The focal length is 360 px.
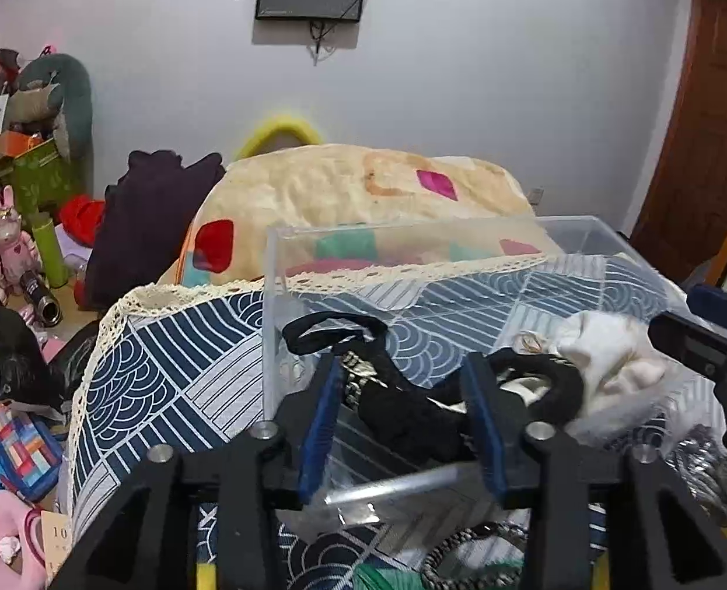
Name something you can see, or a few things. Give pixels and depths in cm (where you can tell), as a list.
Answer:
- clear plastic box (404, 240)
- chain (432, 578)
- cream blanket (369, 188): 65.1 cm
- braided cord (462, 586)

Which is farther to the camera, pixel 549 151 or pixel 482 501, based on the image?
pixel 549 151

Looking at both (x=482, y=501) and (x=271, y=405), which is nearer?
(x=271, y=405)

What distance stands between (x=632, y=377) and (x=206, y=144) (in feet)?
5.117

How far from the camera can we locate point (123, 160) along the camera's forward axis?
49.10 inches

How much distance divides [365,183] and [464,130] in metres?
1.044

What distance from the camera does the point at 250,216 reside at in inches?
22.33

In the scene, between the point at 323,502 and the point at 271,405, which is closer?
the point at 323,502

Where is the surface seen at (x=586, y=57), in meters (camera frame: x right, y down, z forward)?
(1.076, -1.177, 1.229)

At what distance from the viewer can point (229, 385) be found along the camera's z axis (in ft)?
0.705

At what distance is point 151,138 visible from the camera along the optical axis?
1227mm

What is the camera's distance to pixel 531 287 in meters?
0.293

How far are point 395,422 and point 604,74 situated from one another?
6.771 feet

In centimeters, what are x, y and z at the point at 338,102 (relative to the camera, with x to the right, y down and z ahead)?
(-11.9, -77.1, 129.8)

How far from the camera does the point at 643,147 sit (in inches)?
62.26

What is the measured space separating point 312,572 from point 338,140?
1.489 meters

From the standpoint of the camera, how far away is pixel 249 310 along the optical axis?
0.270 m

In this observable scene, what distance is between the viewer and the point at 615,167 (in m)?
1.657
